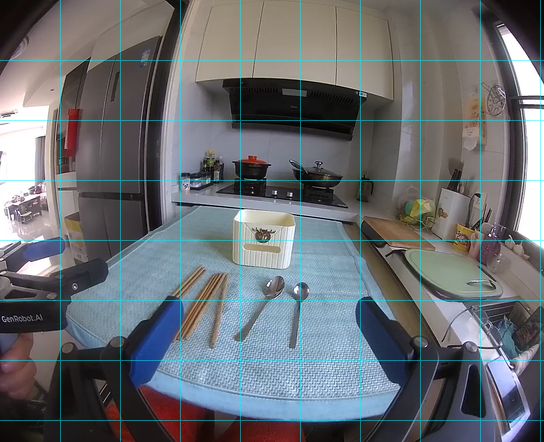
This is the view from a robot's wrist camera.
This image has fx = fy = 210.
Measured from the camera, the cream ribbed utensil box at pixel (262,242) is 547mm away.
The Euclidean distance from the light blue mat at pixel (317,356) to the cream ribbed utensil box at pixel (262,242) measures 321mm.
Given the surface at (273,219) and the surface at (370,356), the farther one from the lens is the surface at (273,219).
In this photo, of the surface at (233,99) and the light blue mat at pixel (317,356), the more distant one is the surface at (233,99).
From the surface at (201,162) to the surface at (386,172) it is 1293mm.
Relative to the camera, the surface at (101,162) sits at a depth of 1035mm.
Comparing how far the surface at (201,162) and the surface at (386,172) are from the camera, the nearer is the surface at (386,172).
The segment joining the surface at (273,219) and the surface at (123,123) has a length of 1157mm.
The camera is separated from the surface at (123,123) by 925mm.
